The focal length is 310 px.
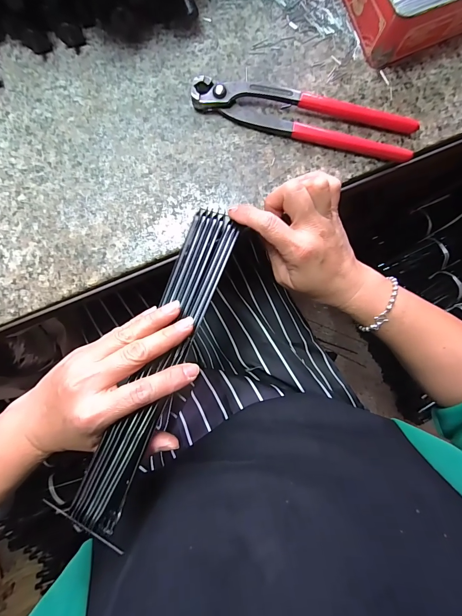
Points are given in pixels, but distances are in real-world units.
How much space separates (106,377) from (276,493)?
0.477ft

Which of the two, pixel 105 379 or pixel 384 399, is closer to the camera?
pixel 105 379

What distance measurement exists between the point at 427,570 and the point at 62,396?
240mm

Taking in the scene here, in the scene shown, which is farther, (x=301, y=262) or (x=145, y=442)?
(x=301, y=262)

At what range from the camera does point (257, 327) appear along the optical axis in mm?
390

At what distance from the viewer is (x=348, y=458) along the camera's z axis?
238 millimetres

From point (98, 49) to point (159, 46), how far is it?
0.055 metres

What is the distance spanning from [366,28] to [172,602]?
438 millimetres

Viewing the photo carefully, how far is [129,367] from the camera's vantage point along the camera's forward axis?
21.5cm

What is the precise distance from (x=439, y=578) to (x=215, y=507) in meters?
0.135

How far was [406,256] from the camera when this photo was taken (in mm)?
844

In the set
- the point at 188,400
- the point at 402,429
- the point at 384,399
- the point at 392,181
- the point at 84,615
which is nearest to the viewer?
the point at 84,615

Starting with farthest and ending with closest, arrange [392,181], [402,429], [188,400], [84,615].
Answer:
1. [392,181]
2. [188,400]
3. [402,429]
4. [84,615]

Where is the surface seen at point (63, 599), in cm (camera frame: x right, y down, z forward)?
(-11.0, 19.2, 20.3)

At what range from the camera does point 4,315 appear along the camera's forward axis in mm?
280

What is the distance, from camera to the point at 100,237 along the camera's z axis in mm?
278

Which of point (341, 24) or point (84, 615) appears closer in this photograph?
point (84, 615)

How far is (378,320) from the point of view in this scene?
28.3 cm

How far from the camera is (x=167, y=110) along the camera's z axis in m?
0.278

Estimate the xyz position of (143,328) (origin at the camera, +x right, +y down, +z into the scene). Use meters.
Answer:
(-0.066, 0.016, 0.233)

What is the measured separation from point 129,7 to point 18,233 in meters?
0.209

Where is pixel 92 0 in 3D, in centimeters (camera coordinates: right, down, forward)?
(-11.8, -26.2, 26.2)

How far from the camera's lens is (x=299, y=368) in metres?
0.381
